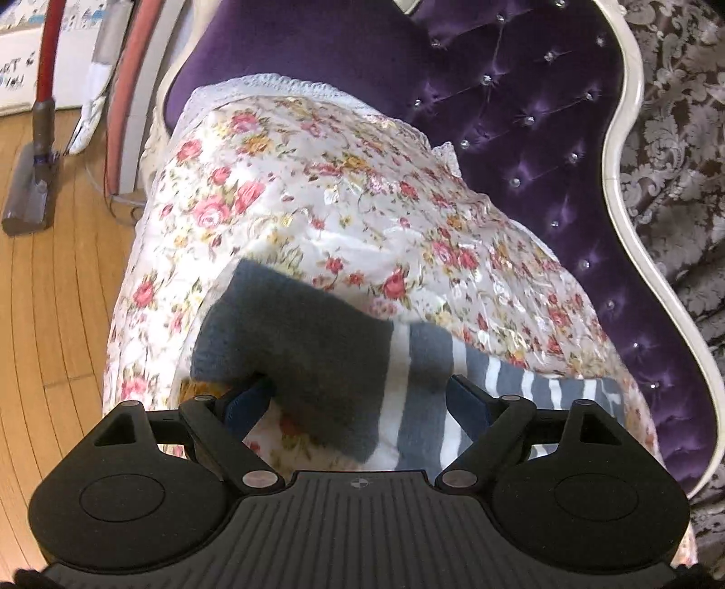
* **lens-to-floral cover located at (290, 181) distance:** 21.9 centimeters
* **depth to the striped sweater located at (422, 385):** 17.5 centimeters
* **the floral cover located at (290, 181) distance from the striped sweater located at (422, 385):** 15.7 centimeters
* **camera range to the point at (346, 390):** 15.8 centimeters
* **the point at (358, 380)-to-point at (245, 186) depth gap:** 4.5 centimeters
